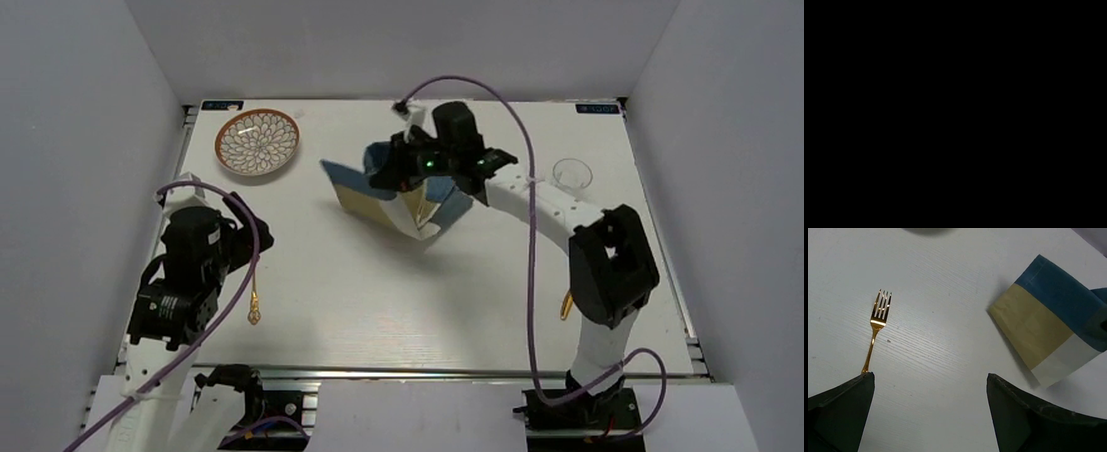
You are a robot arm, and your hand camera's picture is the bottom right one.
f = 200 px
From the tips of the fingers, how far forward along the approach axis is the placemat at (1050, 327) in millimetres? Digits only.
196
How much more must the gripper move forward for its fingers to be level with the fork at (877, 323) in millimetres? Digits only.
184
In which lateral direction, left or right, does the placemat at (1050, 327) sit relative to the gripper?
right
